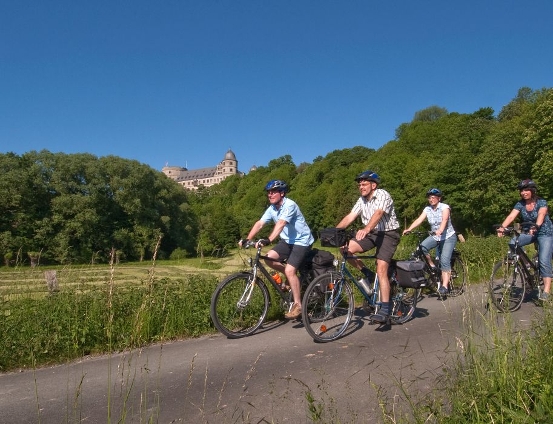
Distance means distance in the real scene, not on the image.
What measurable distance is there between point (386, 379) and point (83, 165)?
50.4m

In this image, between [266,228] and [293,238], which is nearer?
[293,238]

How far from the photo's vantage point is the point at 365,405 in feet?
9.95

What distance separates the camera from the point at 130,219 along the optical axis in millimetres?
49031

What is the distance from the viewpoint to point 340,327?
5.17m

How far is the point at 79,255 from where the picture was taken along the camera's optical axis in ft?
135

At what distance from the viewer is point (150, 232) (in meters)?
48.2

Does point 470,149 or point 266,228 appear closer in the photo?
point 470,149

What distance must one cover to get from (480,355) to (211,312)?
10.5 feet

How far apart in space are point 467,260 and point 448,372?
8409mm

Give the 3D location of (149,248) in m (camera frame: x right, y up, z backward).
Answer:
(-14.56, -4.13, -45.78)

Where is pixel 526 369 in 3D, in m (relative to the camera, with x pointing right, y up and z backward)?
(1.66, -1.05, -2.65)

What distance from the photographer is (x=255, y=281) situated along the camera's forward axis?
5.44m

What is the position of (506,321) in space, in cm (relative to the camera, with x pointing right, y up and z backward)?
(189, -90, -330)

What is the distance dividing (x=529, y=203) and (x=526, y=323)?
9.82 ft

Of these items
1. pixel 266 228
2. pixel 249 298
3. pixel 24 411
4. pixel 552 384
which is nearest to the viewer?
pixel 552 384

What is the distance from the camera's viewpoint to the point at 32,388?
372 centimetres

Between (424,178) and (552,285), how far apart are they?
4044 centimetres

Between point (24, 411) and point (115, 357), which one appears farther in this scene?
point (115, 357)

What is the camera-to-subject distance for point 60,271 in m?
5.94

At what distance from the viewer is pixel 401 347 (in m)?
4.54

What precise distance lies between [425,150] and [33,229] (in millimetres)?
51834

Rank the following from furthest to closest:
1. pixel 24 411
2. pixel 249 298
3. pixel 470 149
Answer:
pixel 470 149
pixel 249 298
pixel 24 411
